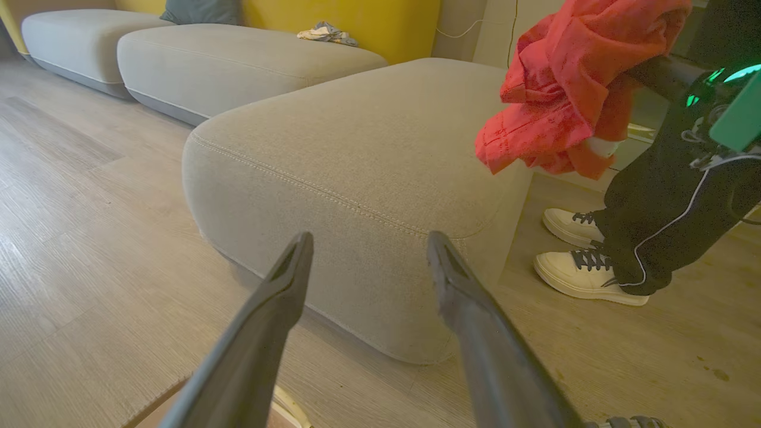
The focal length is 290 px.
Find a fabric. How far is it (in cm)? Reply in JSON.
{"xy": [566, 88], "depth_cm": 18.8}
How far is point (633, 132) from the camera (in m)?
1.266
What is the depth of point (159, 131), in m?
1.214
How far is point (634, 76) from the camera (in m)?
0.190
